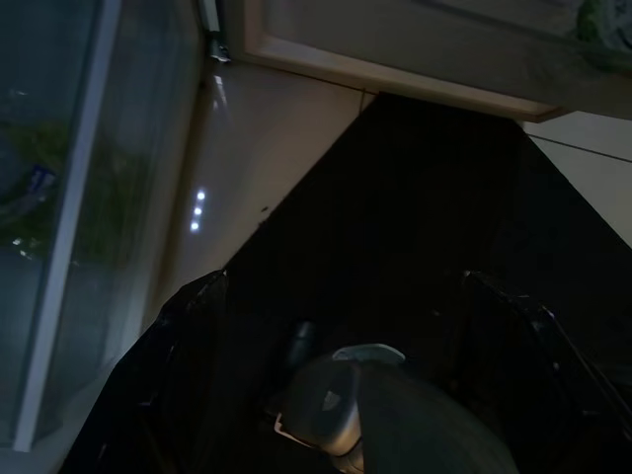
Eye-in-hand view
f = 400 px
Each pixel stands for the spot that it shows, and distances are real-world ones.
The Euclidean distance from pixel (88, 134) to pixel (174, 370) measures 299 mm.
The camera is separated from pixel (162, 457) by 68 mm.
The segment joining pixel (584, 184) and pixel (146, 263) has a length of 786 mm.
